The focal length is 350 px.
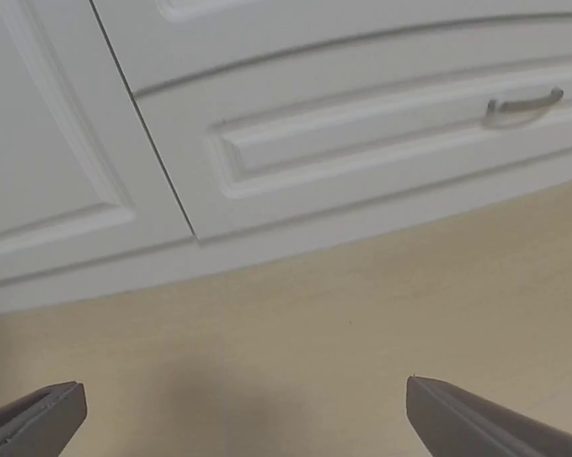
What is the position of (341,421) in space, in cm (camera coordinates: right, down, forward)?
(5.6, 18.3, 30.9)

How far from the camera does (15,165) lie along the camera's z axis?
282 mm

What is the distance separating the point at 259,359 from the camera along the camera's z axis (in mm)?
366

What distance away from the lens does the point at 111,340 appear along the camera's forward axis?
0.402 m

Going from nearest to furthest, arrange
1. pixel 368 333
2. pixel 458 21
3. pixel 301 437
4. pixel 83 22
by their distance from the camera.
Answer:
pixel 83 22, pixel 458 21, pixel 301 437, pixel 368 333

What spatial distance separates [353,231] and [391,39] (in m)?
0.237

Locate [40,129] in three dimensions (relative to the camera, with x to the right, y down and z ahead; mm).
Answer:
(-226, -92, 265)

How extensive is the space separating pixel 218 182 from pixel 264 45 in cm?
14.3

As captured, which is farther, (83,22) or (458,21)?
(458,21)

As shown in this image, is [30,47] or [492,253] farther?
[492,253]

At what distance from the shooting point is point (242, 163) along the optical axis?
0.336 meters

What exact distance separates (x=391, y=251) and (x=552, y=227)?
0.762 ft

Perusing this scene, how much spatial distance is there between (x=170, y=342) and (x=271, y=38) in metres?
0.346

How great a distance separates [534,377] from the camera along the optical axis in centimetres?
29.8

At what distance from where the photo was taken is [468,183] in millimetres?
422

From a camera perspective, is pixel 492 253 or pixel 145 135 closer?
pixel 145 135

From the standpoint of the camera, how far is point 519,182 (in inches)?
17.33

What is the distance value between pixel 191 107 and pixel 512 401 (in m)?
0.407

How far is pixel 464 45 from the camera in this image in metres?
0.287

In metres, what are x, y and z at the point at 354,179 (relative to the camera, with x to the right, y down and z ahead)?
(0.075, -0.052, 0.373)

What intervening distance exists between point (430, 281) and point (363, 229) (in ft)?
0.345

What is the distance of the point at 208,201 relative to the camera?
1.177ft

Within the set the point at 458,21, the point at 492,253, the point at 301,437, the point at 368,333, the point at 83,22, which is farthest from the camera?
the point at 492,253
